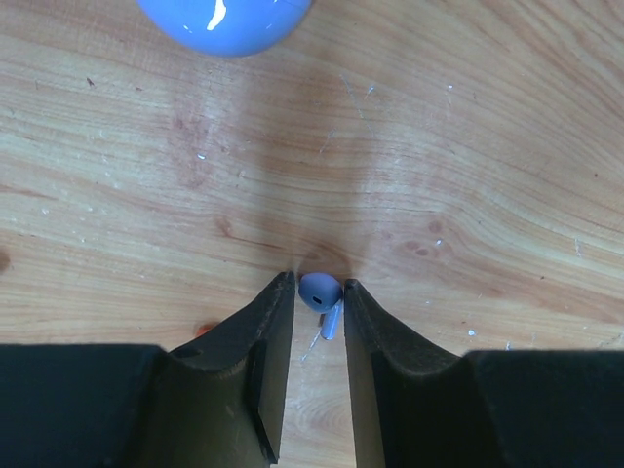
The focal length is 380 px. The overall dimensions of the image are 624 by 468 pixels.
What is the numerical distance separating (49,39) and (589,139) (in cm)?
17.5

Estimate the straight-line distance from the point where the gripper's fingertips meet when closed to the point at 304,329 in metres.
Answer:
0.025

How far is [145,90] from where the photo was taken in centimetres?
11.6

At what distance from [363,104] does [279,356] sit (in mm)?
81

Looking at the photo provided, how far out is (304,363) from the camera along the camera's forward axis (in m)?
0.171

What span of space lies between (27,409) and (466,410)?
3.7cm

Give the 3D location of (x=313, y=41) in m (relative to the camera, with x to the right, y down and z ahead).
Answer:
(-0.001, -0.058, 0.112)

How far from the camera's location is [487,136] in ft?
0.421

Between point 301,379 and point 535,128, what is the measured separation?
14.0 cm

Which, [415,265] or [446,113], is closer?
[446,113]

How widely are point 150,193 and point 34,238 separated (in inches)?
1.88

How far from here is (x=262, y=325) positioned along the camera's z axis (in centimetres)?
9.3

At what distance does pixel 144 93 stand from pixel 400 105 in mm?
80

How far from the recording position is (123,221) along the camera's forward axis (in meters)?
0.135

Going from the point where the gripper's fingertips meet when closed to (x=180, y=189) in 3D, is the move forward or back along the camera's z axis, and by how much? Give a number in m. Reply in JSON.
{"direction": "back", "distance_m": 0.018}

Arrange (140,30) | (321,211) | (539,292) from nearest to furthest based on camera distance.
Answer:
(140,30) < (321,211) < (539,292)

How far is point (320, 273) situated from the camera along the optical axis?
0.487 ft

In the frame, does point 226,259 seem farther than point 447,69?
Yes

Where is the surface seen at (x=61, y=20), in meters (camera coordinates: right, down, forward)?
(-0.072, -0.061, 0.106)

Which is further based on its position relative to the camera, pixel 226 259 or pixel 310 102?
pixel 226 259

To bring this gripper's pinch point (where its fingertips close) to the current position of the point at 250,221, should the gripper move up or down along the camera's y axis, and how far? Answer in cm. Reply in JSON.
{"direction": "up", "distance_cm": 2.4}

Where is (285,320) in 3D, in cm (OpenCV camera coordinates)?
(-1.0, 2.6, 11.8)

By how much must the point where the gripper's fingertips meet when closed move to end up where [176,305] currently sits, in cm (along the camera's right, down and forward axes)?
(-5.6, 0.9, 0.4)

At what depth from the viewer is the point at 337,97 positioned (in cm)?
12.0

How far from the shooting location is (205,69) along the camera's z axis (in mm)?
114

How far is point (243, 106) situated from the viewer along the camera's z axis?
120mm

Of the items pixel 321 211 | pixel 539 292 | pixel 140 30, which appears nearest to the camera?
pixel 140 30
